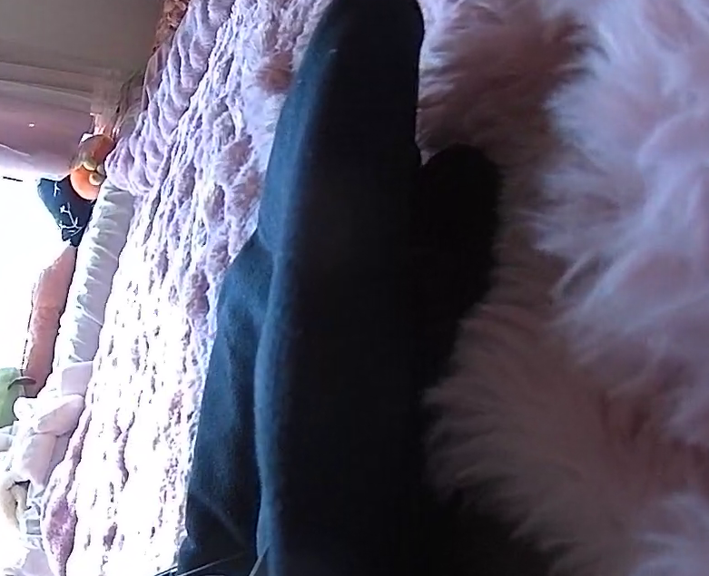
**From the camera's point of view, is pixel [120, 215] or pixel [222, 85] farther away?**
Pixel [120, 215]

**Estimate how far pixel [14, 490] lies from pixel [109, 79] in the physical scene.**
Roughly 1.31 meters

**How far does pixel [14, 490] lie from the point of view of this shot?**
Roughly 1.58 meters

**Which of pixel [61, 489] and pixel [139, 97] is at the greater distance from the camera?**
Pixel [139, 97]

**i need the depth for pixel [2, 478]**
Roughly 1.61 meters

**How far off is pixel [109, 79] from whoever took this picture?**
Roughly 2.08 meters

